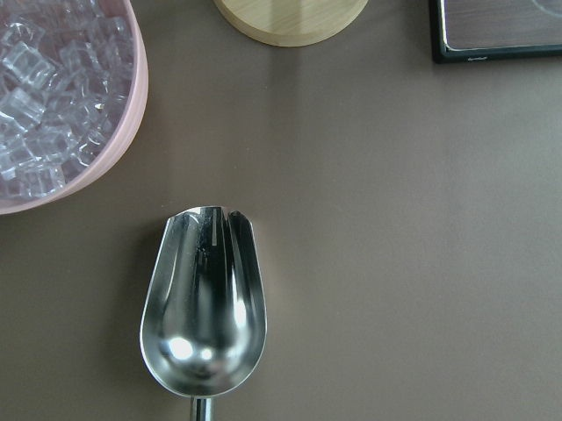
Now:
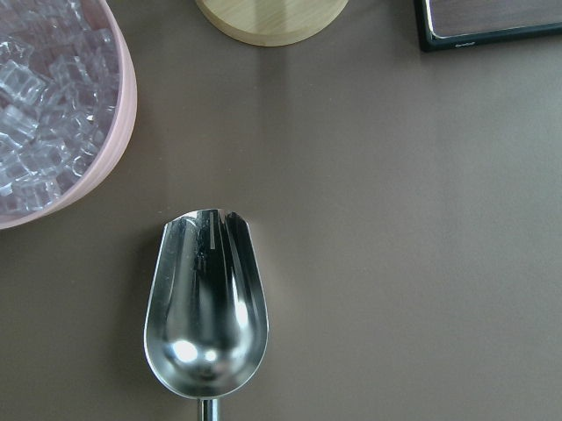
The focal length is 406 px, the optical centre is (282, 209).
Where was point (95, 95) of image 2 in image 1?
[104, 83]
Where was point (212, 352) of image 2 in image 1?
[208, 350]
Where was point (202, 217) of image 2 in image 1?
[205, 213]
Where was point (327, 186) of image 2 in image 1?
[332, 190]
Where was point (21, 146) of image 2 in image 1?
[26, 131]
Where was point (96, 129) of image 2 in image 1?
[104, 118]
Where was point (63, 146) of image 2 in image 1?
[70, 133]
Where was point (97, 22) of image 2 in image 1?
[112, 9]
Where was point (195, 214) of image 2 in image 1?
[198, 210]
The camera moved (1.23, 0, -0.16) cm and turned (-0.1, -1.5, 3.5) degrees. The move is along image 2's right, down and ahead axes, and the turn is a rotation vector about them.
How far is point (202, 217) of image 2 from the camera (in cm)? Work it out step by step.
Same point in image 1: (205, 213)
Lens distortion: small
Without the rotation = (205, 213) rotated by (0.1, 1.5, -3.5) degrees = (216, 217)
Shift in x = 216 − 202 = 14 px
Pixels from centre = 216 − 282 = -66 px
Depth = (focal length × move right − pixels from centre × move ahead) / shift = (406 × 1.23 − (-66) × (-0.16)) / 14 = (499.38 − 10.56) / 14 = 488.82 / 14 = 34.9 cm
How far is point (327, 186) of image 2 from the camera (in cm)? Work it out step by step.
Same point in image 1: (332, 190)
Lens distortion: small
Without the rotation = (332, 190) rotated by (0.1, 1.5, -3.5) degrees = (342, 186)
Shift in x = 342 − 327 = 15 px
Pixels from centre = 342 − 282 = 60 px
Depth = (focal length × move right − pixels from centre × move ahead) / shift = (406 × 1.23 − 60 × (-0.16)) / 15 = (499.38 − (-9.6)) / 15 = 508.98 / 15 = 33.9 cm
